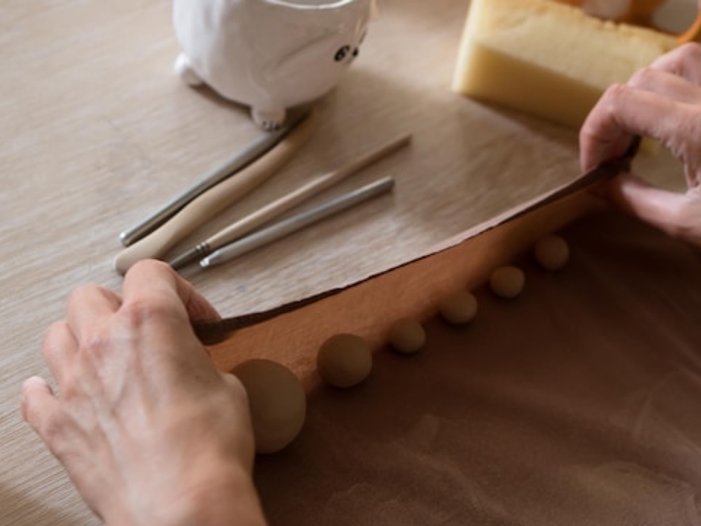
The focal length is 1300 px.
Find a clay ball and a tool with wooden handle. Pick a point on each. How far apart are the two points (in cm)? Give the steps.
Clay ball: at (273, 403), depth ≈ 63.3 cm
Tool with wooden handle: at (216, 199), depth ≈ 73.1 cm
Difference in the image plane ≈ 11.6 cm
Depth difference = 73.1 - 63.3 = 9.8 cm
Straight-line distance = √(difference in the image plane² + depth difference²) = √(11.6² + 9.8²) = 15.2 cm
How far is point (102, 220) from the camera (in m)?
0.722
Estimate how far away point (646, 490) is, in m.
0.679
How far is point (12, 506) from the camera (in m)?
0.627
